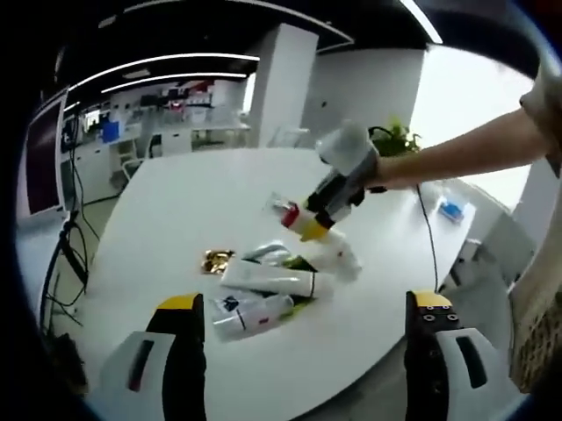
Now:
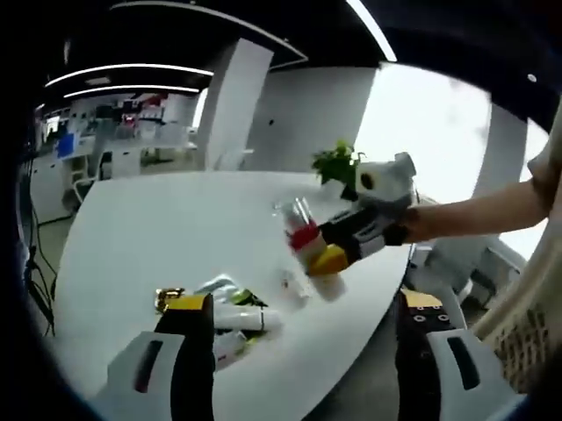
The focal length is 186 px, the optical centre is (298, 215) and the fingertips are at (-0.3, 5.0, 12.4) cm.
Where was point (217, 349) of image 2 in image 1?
[259, 312]
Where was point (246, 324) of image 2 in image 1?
[295, 289]
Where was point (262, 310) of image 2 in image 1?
[314, 277]
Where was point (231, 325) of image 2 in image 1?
[278, 289]
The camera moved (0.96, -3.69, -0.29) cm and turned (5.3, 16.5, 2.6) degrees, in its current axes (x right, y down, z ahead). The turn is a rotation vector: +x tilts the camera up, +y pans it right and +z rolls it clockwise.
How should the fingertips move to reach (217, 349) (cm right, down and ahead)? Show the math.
Same point in image 1: (259, 312)
Lens distortion: too large to triangulate
Estimated depth ≈ 19.8 cm
Right of the camera ≈ -11.8 cm
Down from the camera ≈ 19.4 cm
From the fingertips = (right, down, depth) - fingertips = (-11.8, 19.4, 19.8) - (-0.3, 5.0, 12.4) = (-11.5, 14.4, 7.4) cm
Would closing now pinch that exact spot? no
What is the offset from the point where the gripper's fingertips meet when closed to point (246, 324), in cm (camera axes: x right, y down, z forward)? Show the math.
Same point in image 1: (295, 289)
Lens distortion: too large to triangulate
Estimated depth ≈ 26.0 cm
Right of the camera ≈ -8.7 cm
Down from the camera ≈ 18.1 cm
From the fingertips = (right, down, depth) - fingertips = (-8.7, 18.1, 26.0) - (-0.3, 5.0, 12.4) = (-8.4, 13.1, 13.6) cm
Would closing now pinch that exact spot? no
